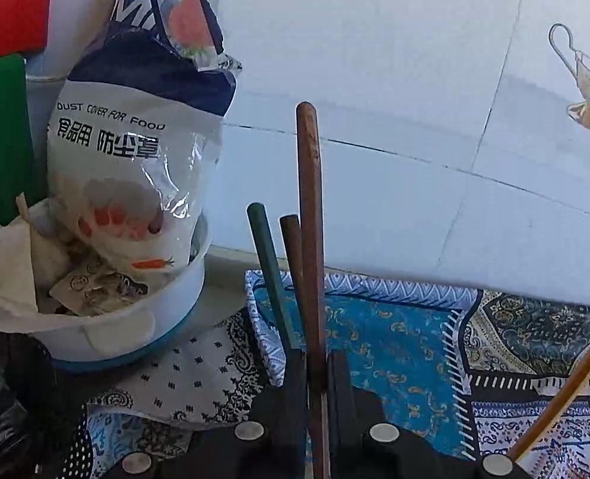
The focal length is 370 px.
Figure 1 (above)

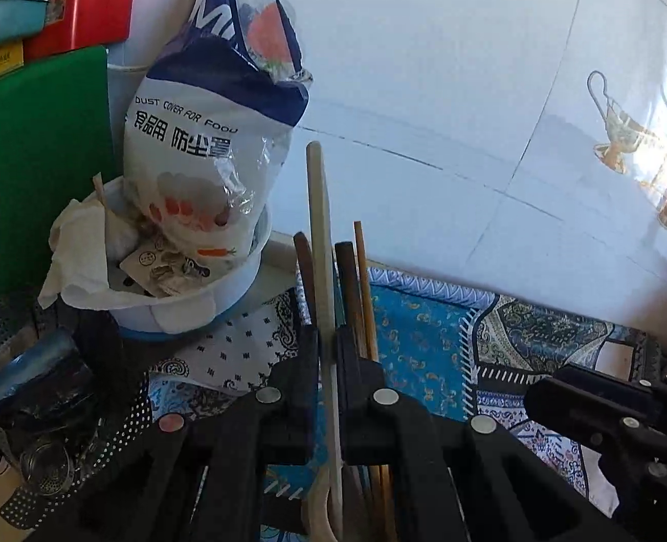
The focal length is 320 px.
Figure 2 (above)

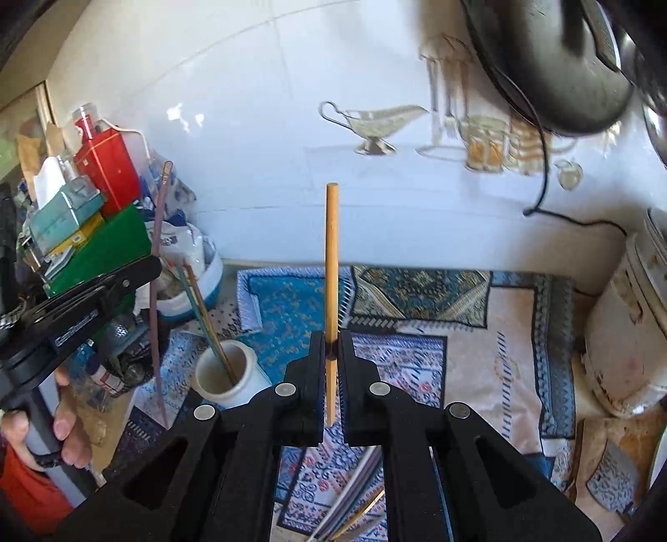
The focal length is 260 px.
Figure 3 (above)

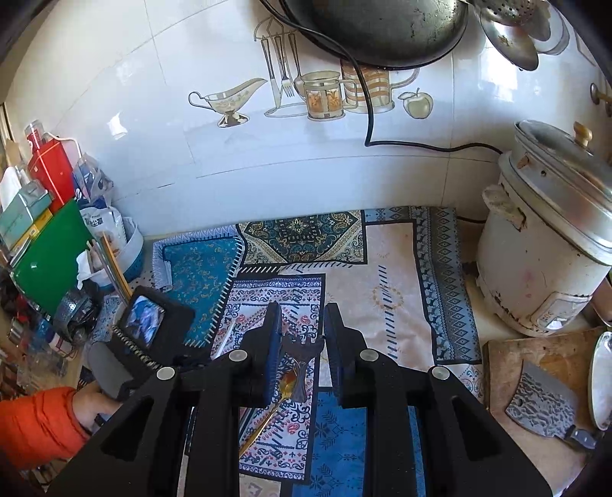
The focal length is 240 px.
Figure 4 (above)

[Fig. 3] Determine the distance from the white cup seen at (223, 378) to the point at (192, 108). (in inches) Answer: 16.6
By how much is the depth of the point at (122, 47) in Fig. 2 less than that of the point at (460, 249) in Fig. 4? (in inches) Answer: 4.4
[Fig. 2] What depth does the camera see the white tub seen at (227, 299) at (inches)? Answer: 9.3
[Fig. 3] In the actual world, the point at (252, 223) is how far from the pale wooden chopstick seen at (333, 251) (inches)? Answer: 14.5
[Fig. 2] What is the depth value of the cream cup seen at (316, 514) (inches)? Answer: 5.0
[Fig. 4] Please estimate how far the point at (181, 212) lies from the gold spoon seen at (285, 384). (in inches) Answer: 15.9
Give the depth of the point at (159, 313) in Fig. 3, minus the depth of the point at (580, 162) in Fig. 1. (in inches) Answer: 6.5
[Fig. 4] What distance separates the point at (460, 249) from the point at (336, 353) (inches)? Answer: 14.2
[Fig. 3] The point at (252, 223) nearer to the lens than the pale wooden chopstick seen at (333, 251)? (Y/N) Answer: N.
